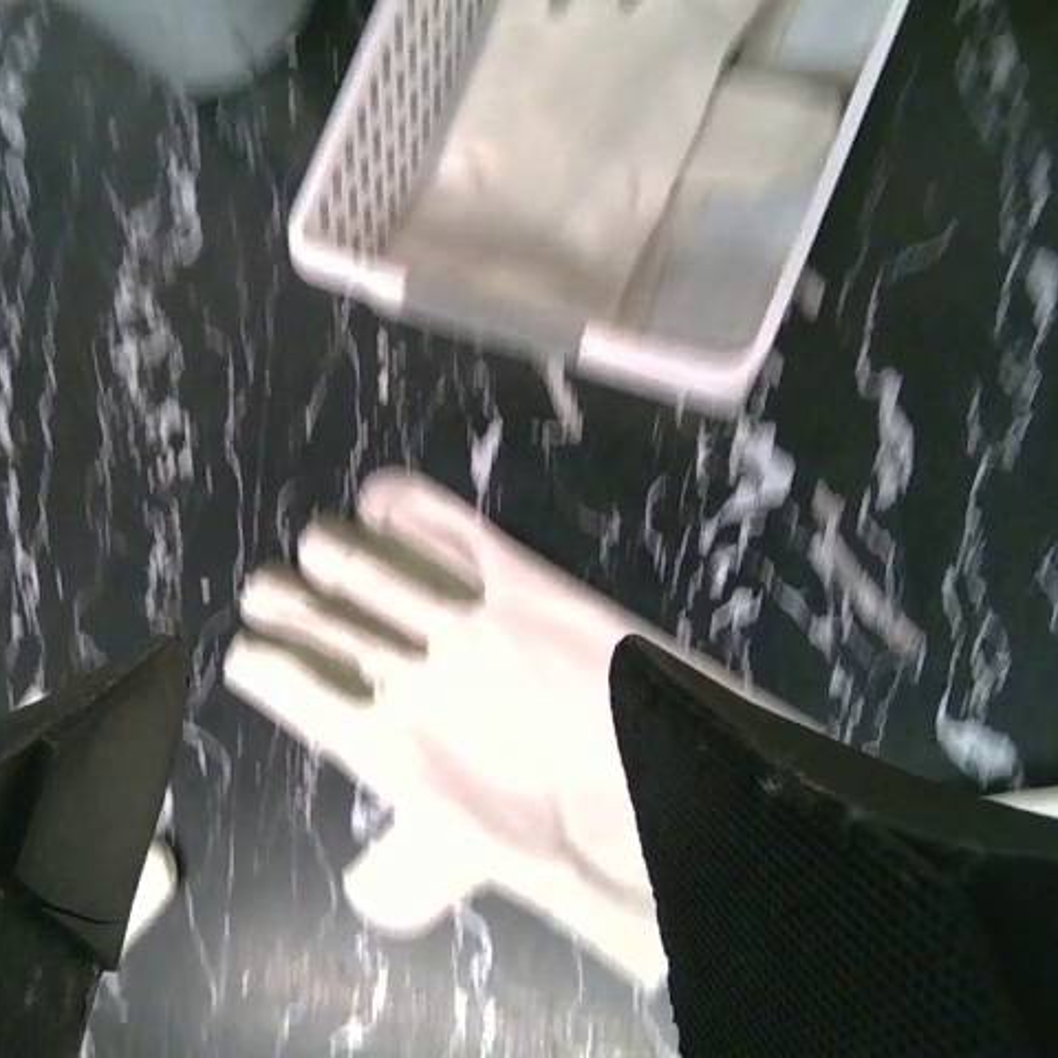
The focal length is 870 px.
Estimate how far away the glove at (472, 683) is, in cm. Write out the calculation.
True size ≈ 18.9 cm
Edge pixels: (423, 932), (502, 536)
Size in the image = √((502 - 423)² + (932 - 536)²) = 404 px
Distance from the camera = focal length × true size / size in the image = 870 × 18.9 / 404 = 40.7 cm
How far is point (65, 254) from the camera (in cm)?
54.1
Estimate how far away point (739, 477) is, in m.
0.380
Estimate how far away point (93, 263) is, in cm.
53.2
